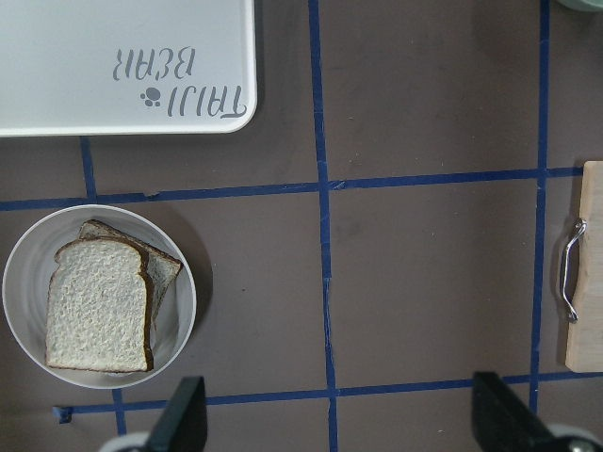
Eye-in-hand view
**Question:** I need to line up with the plate at x=30, y=266. How far sideways?
[A] left 29.9 cm
[B] right 29.9 cm
**Answer:** [A] left 29.9 cm

**Question:** So how far away from us is the plate at x=30, y=266 in this picture?
[A] 45.9 cm
[B] 13.2 cm
[C] 30.3 cm
[D] 20.0 cm
**Answer:** [A] 45.9 cm

